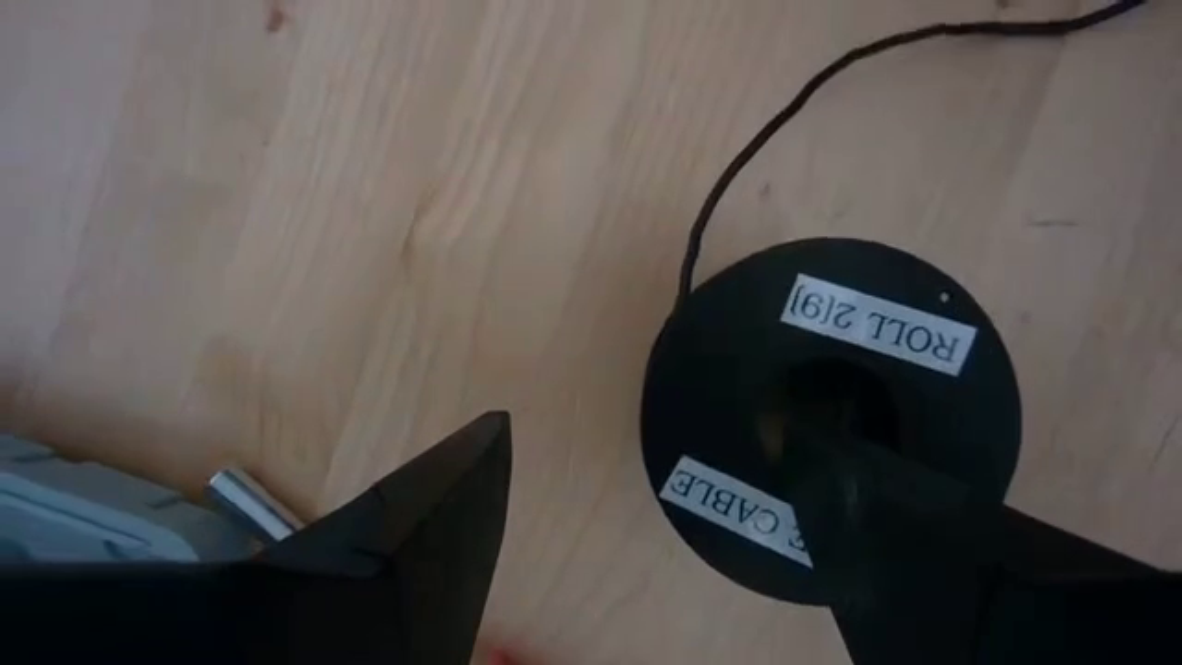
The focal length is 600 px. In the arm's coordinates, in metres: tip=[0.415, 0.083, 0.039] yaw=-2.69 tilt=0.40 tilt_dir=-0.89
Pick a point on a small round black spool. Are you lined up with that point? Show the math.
Small round black spool: at (748, 372)
Going straight down, the gripper lands at: (650, 441)
Gap right in the image ≈ 0.017 m
Gap up in the image ≈ 0.013 m
Image right, in the arm's axes = (cos(yaw), sin(yaw)) = (cos(-2.69), sin(-2.69)) = (-0.900, -0.436)
Image up, in the arm's axes = (-sin(yaw), cos(yaw)) = (0.436, -0.900)
Move = gap right × image right + gap up × image up = 0.017 × (-0.900, -0.436) + 0.013 × (0.436, -0.900) = (-0.010, -0.019) m
New position = tip + move = (0.415, 0.083) + (-0.010, -0.019) = (0.405, 0.064) m
Length of the move = √((-0.010)² + (-0.019)²) = 0.021 m
Lined up (within 0.02 m)? 0.021 ≥ 0.02, so no
